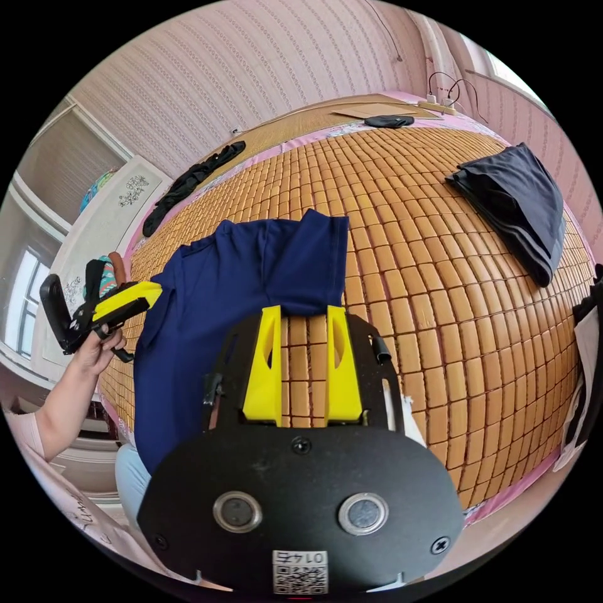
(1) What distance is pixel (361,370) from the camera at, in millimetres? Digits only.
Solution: 72
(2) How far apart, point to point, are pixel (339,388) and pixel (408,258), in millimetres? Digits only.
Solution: 175
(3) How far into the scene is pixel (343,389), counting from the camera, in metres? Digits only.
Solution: 0.066
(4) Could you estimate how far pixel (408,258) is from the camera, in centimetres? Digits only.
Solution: 17.4
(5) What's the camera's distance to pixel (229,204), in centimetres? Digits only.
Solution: 37.0
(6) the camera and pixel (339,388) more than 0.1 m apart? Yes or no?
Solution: No
